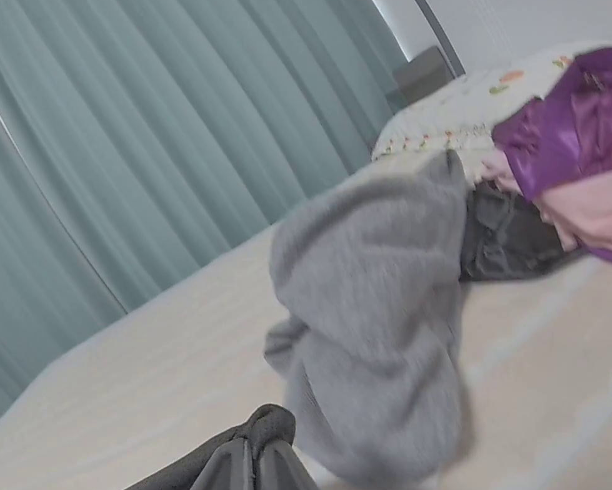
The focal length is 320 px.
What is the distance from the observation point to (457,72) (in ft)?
3.56

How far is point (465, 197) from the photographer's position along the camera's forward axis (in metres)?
0.29

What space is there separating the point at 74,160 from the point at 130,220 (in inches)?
14.80

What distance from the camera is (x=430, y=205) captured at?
256mm

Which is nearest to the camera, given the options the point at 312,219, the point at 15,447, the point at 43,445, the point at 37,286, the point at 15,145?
the point at 312,219

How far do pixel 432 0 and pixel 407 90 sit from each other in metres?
0.42

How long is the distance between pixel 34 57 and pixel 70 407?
152.2 centimetres

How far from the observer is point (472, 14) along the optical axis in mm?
851

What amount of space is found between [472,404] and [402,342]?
0.07 m

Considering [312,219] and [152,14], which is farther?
[152,14]

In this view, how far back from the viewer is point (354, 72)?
4.498 feet

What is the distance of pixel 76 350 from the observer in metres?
0.97

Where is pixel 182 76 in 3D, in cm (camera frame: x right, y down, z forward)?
(-48.6, -71.3, 120.6)

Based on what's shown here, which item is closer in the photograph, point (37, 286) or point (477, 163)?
point (477, 163)

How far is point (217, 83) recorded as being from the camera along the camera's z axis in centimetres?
124.3

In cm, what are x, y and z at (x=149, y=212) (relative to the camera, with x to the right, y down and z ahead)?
(-66.6, -15.0, 128.9)

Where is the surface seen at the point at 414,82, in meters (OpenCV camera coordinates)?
(0.459, -0.666, 1.269)

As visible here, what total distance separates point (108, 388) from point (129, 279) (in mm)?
984

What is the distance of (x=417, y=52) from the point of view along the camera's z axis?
1.26 m

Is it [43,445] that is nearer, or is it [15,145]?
[43,445]

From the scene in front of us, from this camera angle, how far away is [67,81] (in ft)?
3.61

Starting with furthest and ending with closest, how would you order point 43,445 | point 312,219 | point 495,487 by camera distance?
point 43,445 → point 312,219 → point 495,487

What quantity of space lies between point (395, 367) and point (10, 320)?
194.6cm
